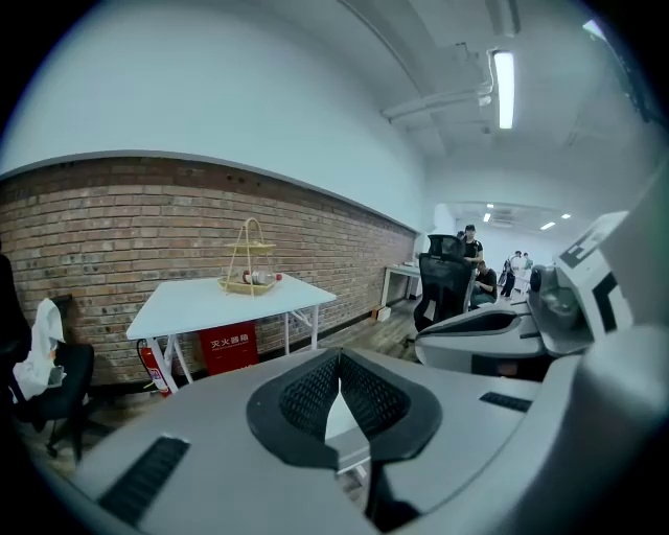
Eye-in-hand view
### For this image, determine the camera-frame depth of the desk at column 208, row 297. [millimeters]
552 mm.

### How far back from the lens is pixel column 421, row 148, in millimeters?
2375 mm.

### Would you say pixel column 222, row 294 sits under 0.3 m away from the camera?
No.

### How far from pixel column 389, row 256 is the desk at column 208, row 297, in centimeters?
220.7 cm.

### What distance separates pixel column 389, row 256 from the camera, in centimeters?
229.8 cm.

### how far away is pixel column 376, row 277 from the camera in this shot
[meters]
2.141 m.

